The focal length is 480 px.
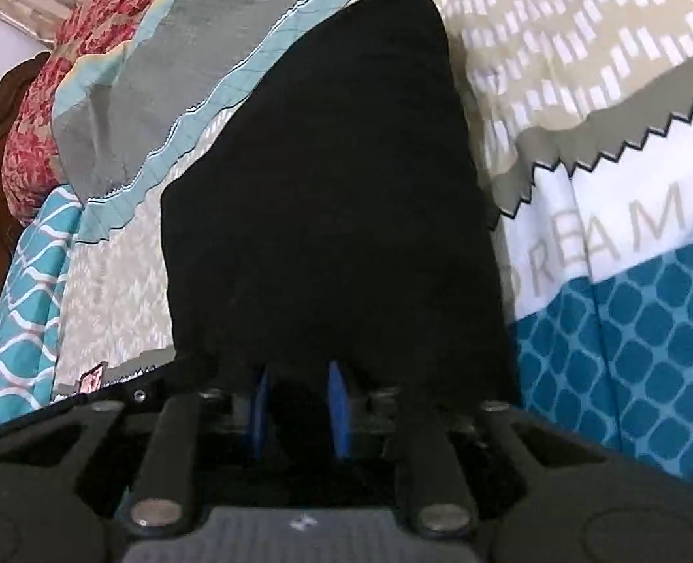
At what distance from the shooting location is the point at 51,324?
71.1 centimetres

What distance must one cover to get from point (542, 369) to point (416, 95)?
96mm

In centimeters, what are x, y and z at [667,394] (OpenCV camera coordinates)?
(8.4, 3.0, 10.4)

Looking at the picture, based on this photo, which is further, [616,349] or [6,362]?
[6,362]

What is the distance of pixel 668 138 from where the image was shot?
122 millimetres

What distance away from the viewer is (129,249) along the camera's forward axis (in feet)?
1.870

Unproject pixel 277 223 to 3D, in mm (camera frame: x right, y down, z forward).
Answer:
(-24, -20, 164)

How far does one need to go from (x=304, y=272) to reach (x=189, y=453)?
89mm

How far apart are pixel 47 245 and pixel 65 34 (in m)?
0.663

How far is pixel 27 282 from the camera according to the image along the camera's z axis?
746 mm

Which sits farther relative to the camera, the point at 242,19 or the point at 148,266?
the point at 242,19

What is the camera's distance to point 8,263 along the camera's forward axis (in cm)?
97.9

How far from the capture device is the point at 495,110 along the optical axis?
18.4 cm

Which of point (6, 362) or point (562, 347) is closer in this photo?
point (562, 347)

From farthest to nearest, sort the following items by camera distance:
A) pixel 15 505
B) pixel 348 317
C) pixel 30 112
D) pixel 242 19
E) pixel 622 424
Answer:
pixel 30 112 → pixel 242 19 → pixel 348 317 → pixel 622 424 → pixel 15 505

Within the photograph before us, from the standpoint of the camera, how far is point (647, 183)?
4.92 inches

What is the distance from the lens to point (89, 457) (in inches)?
2.56

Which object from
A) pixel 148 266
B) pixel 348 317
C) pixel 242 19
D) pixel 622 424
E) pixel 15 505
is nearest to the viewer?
pixel 15 505

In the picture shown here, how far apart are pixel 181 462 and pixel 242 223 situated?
0.397 ft

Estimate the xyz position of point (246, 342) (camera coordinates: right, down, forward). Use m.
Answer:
(-0.034, 0.021, 0.162)

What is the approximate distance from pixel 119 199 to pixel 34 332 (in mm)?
271

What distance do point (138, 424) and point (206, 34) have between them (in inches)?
26.54

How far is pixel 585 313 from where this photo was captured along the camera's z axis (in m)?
0.123
